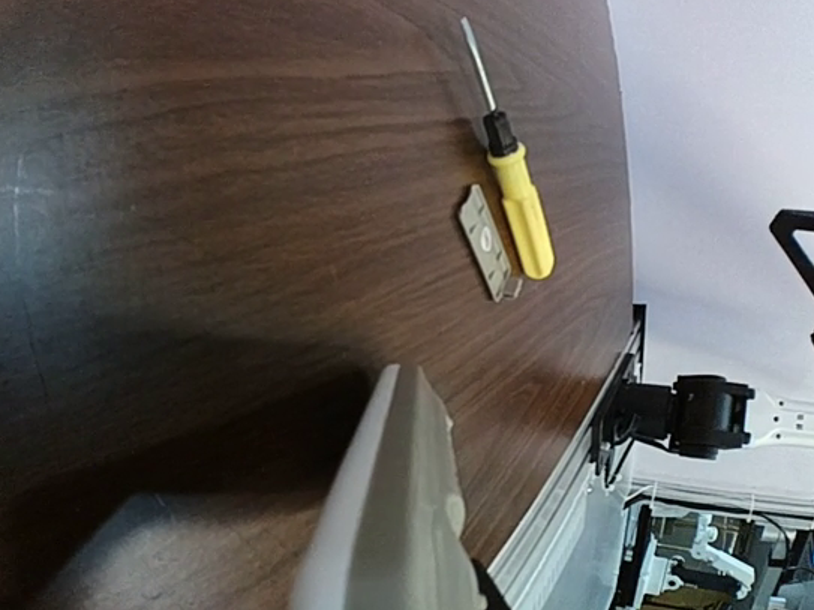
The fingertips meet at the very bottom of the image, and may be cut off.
[request] How far ahead of the fingertips is the screwdriver, measured along the gripper's pointing direction?
[reply] 17.3 centimetres
[request] How much lateral travel brings the tool tip in line with the screwdriver?
[reply] 4.8 centimetres to the right
